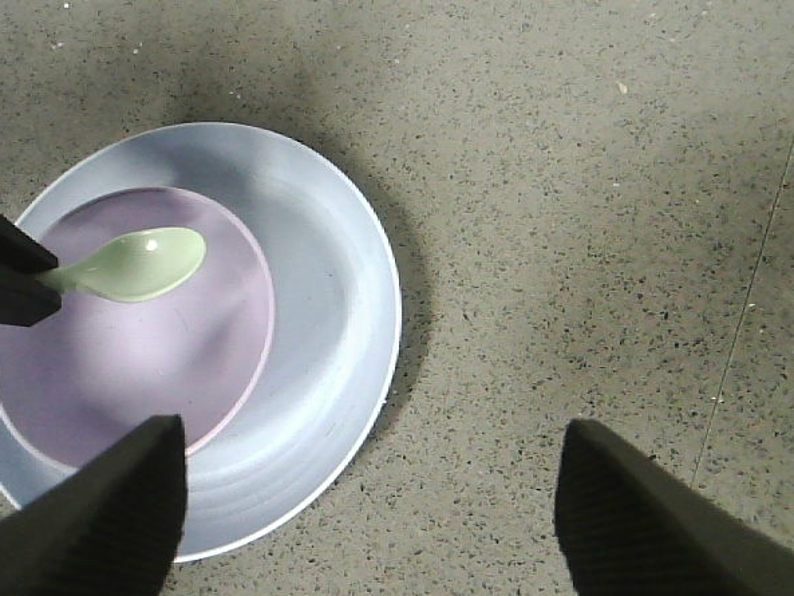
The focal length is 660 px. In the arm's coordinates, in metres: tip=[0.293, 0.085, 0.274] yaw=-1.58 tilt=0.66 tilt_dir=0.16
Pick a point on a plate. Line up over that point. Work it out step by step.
Plate: at (311, 411)
Where the gripper would land: (426, 479)
Offset right in the image ≈ -0.056 m
Offset up in the image ≈ 0.031 m
Image right, in the arm's axes = (cos(yaw), sin(yaw)) = (cos(-1.58), sin(-1.58)) = (-0.009, -1.000)
Image up, in the arm's axes = (-sin(yaw), cos(yaw)) = (1.000, -0.009)
Move = offset right * image right + offset up * image up = -0.056 * (-0.009, -1.000) + 0.031 * (1.000, -0.009) = (0.032, 0.056) m
New position = tip + move = (0.293, 0.085) + (0.032, 0.056) = (0.325, 0.141) m
Distance to move = sqrt(0.032^2 + 0.056^2) = 0.064 m
Already lined up (within 0.02 m)? 0.064 >= 0.02, so no
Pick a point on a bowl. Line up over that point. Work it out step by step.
Bowl: at (78, 378)
Where the gripper would land: (426, 479)
Offset right in the image ≈ -0.171 m
Offset up in the image ≈ 0.046 m
Image right, in the arm's axes = (cos(yaw), sin(yaw)) = (cos(-1.58), sin(-1.58)) = (-0.009, -1.000)
Image up, in the arm's axes = (-sin(yaw), cos(yaw)) = (1.000, -0.009)
Move = offset right * image right + offset up * image up = -0.171 * (-0.009, -1.000) + 0.046 * (1.000, -0.009) = (0.048, 0.171) m
New position = tip + move = (0.293, 0.085) + (0.048, 0.171) = (0.341, 0.256) m
Distance to move = sqrt(0.048^2 + 0.171^2) = 0.178 m
Already lined up (within 0.02 m)? 0.178 >= 0.02, so no
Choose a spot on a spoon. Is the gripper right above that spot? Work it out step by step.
Spoon: at (141, 264)
Where the gripper would land: (426, 479)
Offset right in the image ≈ -0.117 m
Offset up in the image ≈ 0.085 m
Image right, in the arm's axes = (cos(yaw), sin(yaw)) = (cos(-1.58), sin(-1.58)) = (-0.009, -1.000)
Image up, in the arm's axes = (-sin(yaw), cos(yaw)) = (1.000, -0.009)
Move = offset right * image right + offset up * image up = -0.117 * (-0.009, -1.000) + 0.085 * (1.000, -0.009) = (0.086, 0.116) m
New position = tip + move = (0.293, 0.085) + (0.086, 0.116) = (0.379, 0.201) m
Distance to move = sqrt(0.086^2 + 0.116^2) = 0.144 m
Lined up (within 0.02 m)? 0.144 >= 0.02, so no
